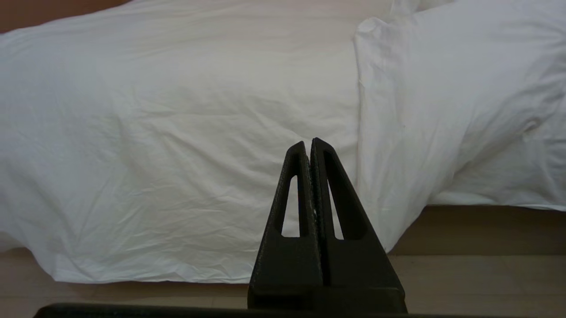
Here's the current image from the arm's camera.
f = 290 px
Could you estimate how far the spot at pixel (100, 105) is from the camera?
Depth: 52.0 centimeters.
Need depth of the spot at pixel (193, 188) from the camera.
That's 54.8 centimeters.
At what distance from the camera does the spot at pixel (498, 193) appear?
Roughly 62.1 centimeters from the viewpoint.
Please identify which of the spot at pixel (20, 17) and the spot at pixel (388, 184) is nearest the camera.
The spot at pixel (388, 184).
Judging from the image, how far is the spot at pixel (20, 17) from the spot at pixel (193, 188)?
About 178.0 centimeters.
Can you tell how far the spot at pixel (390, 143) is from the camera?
Estimated at 48.6 centimeters.
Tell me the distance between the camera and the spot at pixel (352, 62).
About 55.7 centimeters.
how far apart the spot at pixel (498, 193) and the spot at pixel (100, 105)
About 82.2 centimeters.
